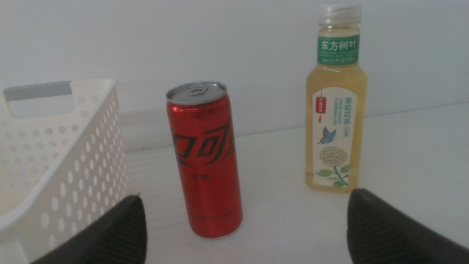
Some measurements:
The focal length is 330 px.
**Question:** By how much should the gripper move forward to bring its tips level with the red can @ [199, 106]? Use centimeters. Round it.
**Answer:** about 15 cm

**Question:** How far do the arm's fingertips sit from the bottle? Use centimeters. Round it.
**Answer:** about 24 cm

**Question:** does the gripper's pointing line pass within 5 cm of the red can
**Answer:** yep

